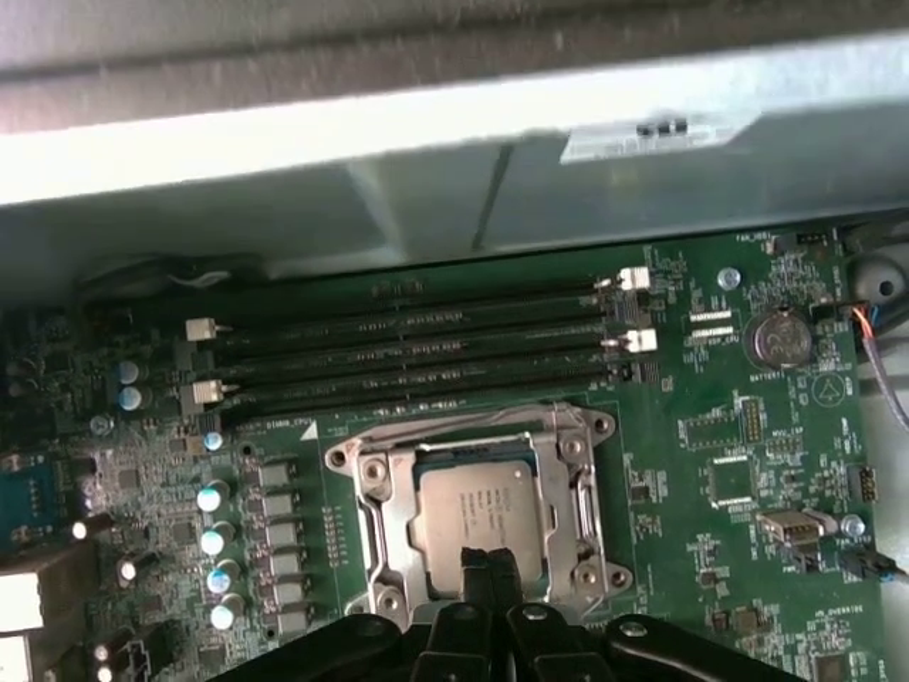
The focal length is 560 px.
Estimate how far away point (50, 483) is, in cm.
19.6
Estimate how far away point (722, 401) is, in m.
0.20
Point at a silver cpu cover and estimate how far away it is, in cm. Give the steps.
Position in the image: (441, 490)
Endpoints: (361, 530), (599, 505)
Apparent size = √((599 - 361)² + (530 - 505)²) = 239 px
Actual size ≈ 8.3 cm
Depth = focal length · actual size / apparent size = 560 · 8.3 / 239 = 19.4 cm
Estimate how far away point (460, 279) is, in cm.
19.9
